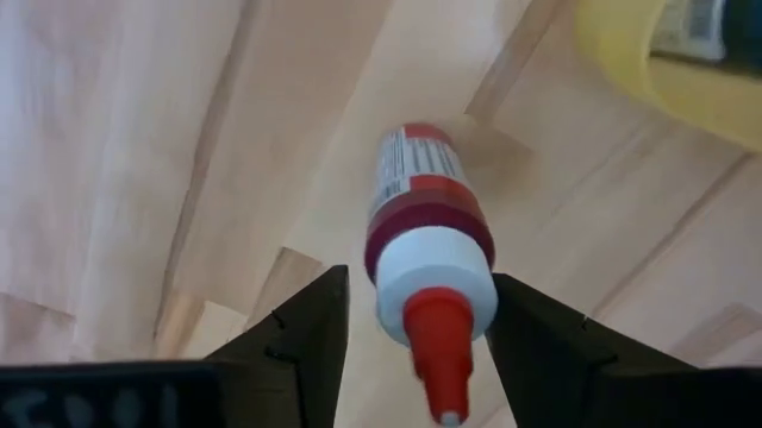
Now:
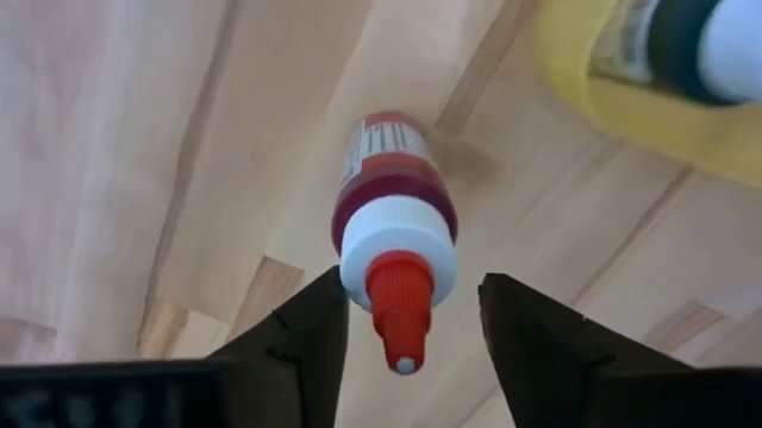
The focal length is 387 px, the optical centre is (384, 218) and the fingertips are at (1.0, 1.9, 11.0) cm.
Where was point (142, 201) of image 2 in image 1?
[159, 190]
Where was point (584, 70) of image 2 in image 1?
[645, 53]
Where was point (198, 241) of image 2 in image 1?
[215, 232]
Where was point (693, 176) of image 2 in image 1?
[752, 163]
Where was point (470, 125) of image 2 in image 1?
[503, 112]
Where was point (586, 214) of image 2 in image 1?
[626, 208]
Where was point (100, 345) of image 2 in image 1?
[117, 335]
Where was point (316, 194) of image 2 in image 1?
[338, 188]
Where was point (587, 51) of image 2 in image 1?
[649, 30]
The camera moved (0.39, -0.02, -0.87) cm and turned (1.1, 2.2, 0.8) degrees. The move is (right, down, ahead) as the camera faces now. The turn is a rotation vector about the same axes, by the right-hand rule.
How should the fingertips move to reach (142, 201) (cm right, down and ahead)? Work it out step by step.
Match in image 1: (159, 190)
Lens distortion: small
Without the rotation = (159, 190) rotated by (-1.1, -2.2, -0.8) degrees = (139, 200)
Shift in x = 139 - 142 = -3 px, too small to triangulate
Depth: about 18.3 cm
Right of the camera: about -11.6 cm
Down from the camera: about -0.8 cm
Offset = (right, down, depth) - fingertips = (-11.6, -0.8, 18.3) - (1.0, 1.9, 11.0) = (-12.6, -2.7, 7.3) cm
Is that point where the fingertips would close? no
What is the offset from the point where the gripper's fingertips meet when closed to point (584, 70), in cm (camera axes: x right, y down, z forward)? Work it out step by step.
Match in image 1: (645, 53)
Lens distortion: small
Without the rotation = (645, 53) rotated by (-1.1, -2.2, -0.8) degrees = (620, 62)
Shift in x = 620 - 584 = 36 px
Pixels from centre = 620 - 384 = 236 px
Depth = (focal length * move right - pixels from centre * move ahead) / shift = (387 * 0.39 - 236 * (-0.87)) / 36 = (150.93 - (-205.32)) / 36 = 356.25 / 36 = 9.9 cm
Right of the camera = (x - centre x) * depth / focal length = (584 - 384) * 9.9 / 387 = 5.1 cm
Down from the camera = (y - centre y) * depth / focal length = (70 - 218) * 9.9 / 387 = -3.8 cm
Offset = (right, down, depth) - fingertips = (5.1, -3.8, 9.9) - (1.0, 1.9, 11.0) = (4.1, -5.7, -1.1) cm
Is that point where the fingertips would close? no
